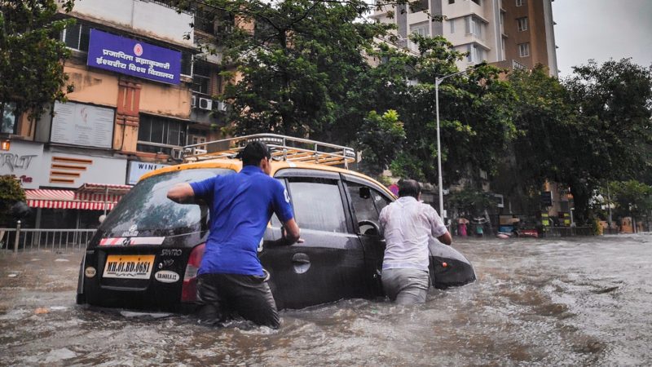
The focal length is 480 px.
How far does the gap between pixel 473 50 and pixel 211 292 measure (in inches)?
1942

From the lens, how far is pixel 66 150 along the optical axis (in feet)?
59.3

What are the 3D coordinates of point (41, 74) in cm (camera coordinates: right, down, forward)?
(-718, -275, 1205)

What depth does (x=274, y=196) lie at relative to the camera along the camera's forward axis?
3.19 m

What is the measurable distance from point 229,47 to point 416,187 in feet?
37.5

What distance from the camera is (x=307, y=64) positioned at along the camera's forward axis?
47.6 feet

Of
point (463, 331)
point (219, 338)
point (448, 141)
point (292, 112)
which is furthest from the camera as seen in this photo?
point (448, 141)

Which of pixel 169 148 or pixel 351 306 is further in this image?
pixel 169 148

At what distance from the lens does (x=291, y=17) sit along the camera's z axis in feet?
43.0

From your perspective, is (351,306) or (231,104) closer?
(351,306)

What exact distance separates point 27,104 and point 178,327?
1226cm

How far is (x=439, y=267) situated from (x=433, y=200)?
30.5 metres

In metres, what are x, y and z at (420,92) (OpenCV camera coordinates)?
(4.38, -4.19, 21.97)

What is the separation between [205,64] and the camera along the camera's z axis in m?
23.1

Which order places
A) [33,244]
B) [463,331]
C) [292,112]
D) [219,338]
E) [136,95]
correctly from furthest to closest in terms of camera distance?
[136,95] → [292,112] → [33,244] → [463,331] → [219,338]

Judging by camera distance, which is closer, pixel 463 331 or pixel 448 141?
pixel 463 331

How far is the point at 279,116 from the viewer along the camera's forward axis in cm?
1533

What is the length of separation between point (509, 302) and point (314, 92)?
36.3ft

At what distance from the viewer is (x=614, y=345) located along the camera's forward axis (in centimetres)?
303

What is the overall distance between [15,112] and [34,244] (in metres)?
3.62

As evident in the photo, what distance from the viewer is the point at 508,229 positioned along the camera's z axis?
31312 millimetres

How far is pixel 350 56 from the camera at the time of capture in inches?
770

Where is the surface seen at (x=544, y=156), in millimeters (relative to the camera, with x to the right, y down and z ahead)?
(13291, -1664, 29062)
